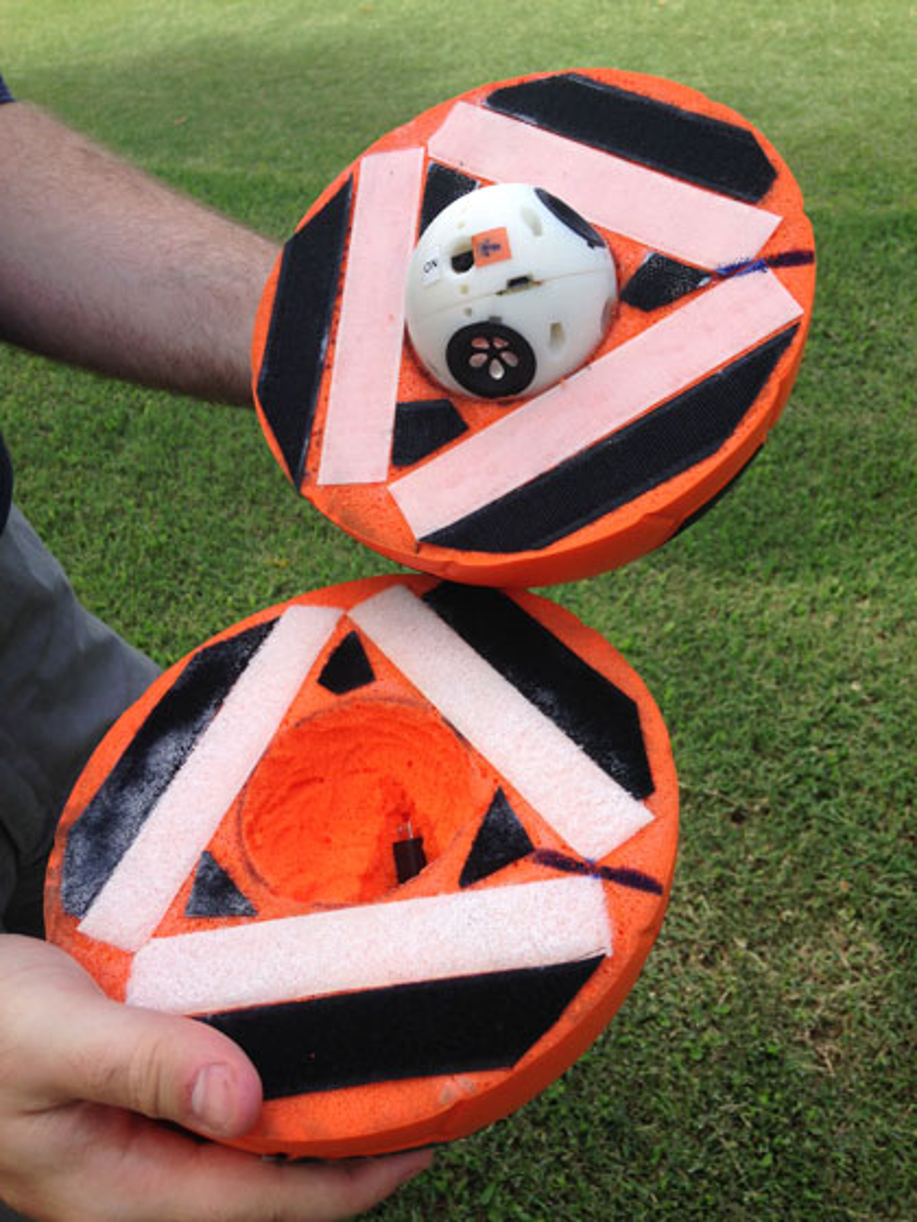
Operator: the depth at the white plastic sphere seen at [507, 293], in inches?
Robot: around 19 inches
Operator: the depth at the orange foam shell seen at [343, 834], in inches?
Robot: around 20 inches
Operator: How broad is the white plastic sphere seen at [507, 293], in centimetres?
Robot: around 7 centimetres
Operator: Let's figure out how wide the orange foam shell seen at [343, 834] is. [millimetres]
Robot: around 197 millimetres
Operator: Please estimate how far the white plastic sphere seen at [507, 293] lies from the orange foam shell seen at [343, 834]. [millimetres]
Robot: around 184 millimetres
